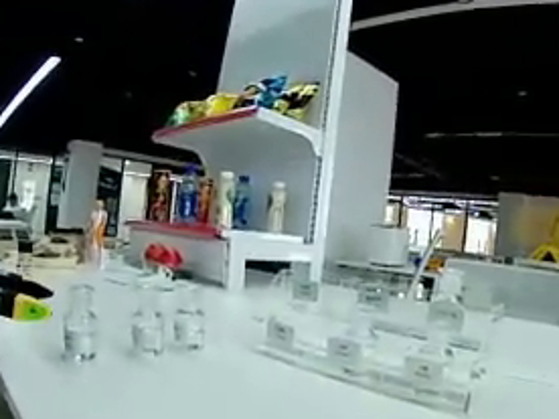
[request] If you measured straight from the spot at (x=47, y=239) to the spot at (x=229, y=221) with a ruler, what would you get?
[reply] 64 cm.
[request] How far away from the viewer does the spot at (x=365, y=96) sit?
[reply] 371 cm.
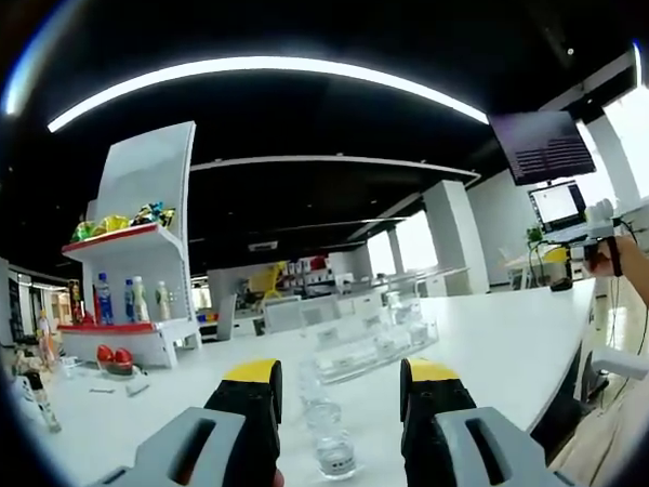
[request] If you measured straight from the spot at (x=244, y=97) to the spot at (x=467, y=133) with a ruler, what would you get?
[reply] 340 cm.
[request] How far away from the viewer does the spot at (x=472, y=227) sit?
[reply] 407 cm.
